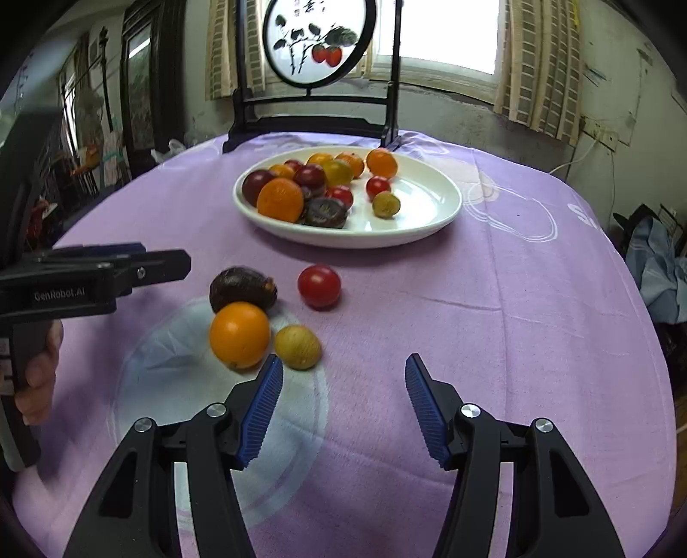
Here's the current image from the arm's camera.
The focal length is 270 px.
What depth would a depth sensor at the camera report for the white plate? No need to be exact.
=> about 29 cm
closer to camera: the red tomato @ (x=318, y=281) or the orange fruit @ (x=239, y=330)?
=> the orange fruit
Check whether the red tomato @ (x=318, y=281) measures more than 1 cm from side to side.
=> yep
